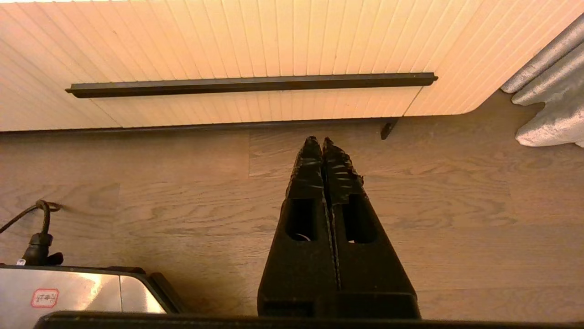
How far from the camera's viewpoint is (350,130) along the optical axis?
752mm

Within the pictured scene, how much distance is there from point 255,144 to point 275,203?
0.162 metres

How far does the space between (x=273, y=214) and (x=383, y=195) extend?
0.263 m

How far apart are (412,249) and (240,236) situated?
1.270 ft

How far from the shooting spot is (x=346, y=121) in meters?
0.749

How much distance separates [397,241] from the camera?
654 mm

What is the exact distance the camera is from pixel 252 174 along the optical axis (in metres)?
0.719

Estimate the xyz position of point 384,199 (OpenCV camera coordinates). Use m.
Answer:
(0.214, 0.079, 0.690)

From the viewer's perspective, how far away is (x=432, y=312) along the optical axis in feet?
1.967

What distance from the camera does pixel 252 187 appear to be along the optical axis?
2.321 feet

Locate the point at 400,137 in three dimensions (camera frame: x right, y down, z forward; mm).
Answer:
(270, -70, 741)

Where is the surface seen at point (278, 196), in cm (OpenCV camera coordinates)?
(-3.6, 7.3, 69.7)

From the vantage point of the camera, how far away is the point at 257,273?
640 mm

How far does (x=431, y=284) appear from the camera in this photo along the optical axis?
0.624m

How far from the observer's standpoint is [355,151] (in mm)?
728

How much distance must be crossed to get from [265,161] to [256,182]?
2.23 inches
